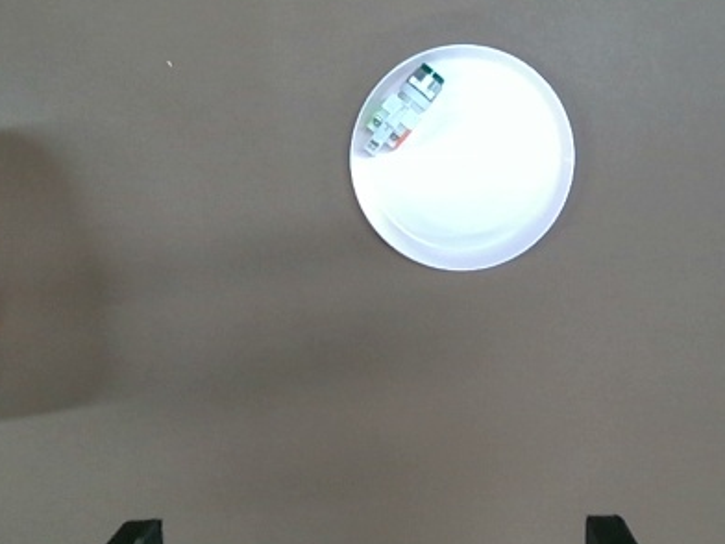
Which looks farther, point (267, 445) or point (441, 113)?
point (267, 445)

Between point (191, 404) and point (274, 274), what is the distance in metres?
0.146

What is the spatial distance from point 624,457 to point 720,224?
224 mm

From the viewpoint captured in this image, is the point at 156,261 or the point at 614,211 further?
the point at 156,261

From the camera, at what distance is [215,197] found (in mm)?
631

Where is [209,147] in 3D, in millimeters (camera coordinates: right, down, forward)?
(-129, -107, 623)

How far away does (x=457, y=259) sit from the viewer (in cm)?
60.6

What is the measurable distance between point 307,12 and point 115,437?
16.59 inches

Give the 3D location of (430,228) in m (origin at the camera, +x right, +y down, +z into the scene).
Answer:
(0.058, -0.037, 0.609)

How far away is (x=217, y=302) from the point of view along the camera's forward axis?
2.127 feet

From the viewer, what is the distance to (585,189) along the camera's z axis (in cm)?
59.1

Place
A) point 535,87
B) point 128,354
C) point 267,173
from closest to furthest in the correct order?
point 535,87, point 267,173, point 128,354

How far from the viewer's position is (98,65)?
2.038 ft

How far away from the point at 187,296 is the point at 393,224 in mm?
196

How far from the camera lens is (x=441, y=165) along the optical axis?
0.598 meters

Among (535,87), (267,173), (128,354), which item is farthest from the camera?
(128,354)

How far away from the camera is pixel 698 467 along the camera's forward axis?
0.624 metres

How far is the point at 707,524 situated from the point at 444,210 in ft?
1.245

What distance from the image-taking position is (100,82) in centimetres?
62.4

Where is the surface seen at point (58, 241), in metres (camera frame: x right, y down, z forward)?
(-0.267, -0.027, 0.655)

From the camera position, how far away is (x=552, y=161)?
1.914 ft

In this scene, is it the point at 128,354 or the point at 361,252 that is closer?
the point at 361,252

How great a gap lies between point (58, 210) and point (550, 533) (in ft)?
1.745
